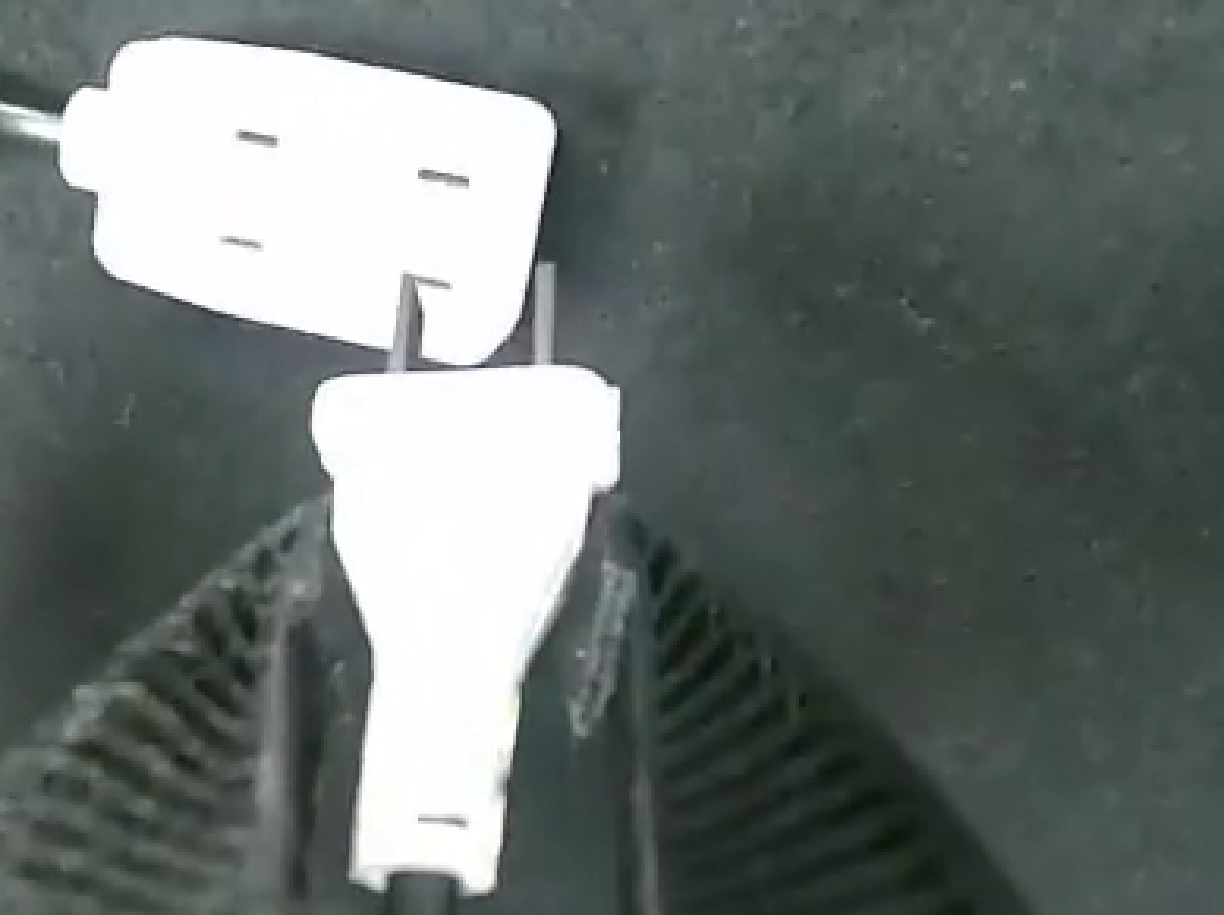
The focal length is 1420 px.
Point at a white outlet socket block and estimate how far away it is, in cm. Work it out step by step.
Pixel: (322, 190)
Edge pixels: (61, 142), (535, 240)
Apparent size = sqrt((535 - 61)^2 + (240 - 142)^2) = 484 px
Real size: about 5.7 cm
Distance from the camera = focal length * real size / apparent size = 1420 * 5.7 / 484 = 16.7 cm
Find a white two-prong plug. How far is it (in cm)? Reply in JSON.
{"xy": [467, 492], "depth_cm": 11.7}
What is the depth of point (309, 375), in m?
0.19
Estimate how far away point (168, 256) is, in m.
0.17
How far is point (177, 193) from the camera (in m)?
0.16
